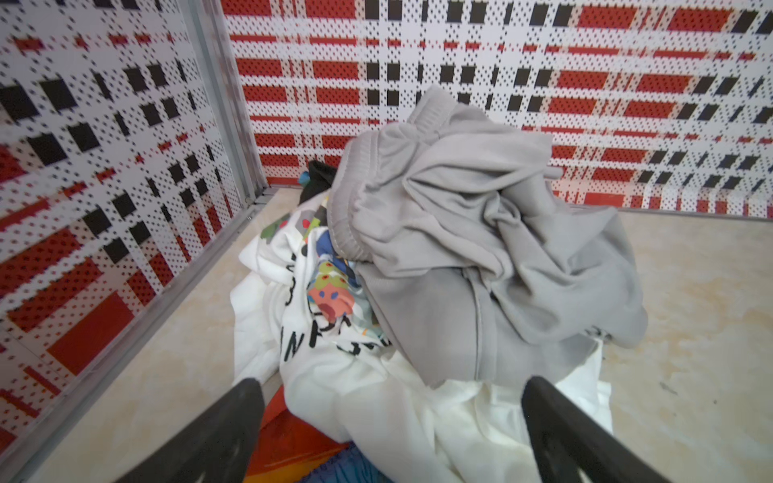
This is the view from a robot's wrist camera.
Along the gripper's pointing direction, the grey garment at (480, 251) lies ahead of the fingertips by 70 mm.
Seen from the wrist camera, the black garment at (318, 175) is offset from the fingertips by 86 mm left.
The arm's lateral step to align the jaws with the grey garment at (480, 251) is 51 mm right.
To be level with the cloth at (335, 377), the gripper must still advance 62 mm.
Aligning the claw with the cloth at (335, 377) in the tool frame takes 36 mm left and 70 mm down.
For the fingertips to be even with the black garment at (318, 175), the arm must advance 274 mm.
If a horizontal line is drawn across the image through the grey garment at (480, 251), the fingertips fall below it.
